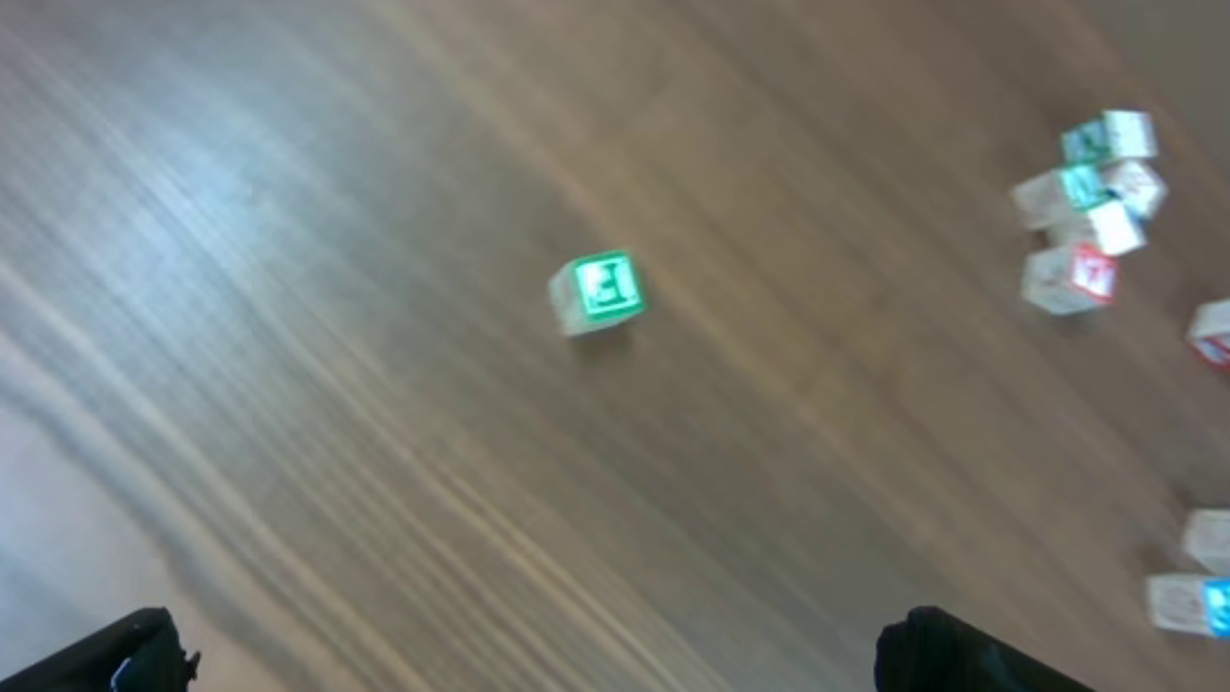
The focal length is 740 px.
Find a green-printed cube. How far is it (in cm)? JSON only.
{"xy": [595, 287], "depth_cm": 33.3}
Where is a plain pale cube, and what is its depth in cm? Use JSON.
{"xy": [1194, 602], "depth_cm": 41.6}
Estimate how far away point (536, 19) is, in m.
0.374
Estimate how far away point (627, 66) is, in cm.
38.5
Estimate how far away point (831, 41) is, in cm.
42.6
